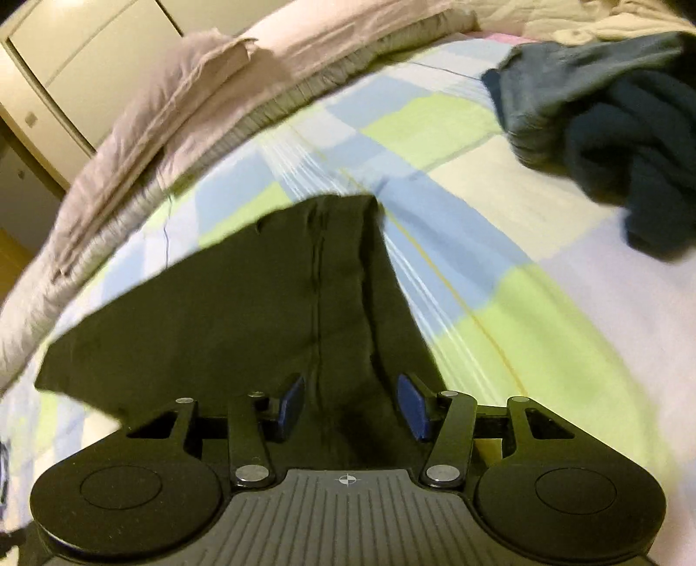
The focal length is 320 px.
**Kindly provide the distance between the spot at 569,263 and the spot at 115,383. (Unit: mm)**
490 millimetres.

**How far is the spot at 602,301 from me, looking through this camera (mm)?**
158 millimetres.

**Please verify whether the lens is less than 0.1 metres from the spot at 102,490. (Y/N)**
Y.

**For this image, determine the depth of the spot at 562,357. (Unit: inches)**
6.1 inches.

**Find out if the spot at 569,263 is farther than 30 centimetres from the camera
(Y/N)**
N.

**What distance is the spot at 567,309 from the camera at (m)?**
0.166 metres.

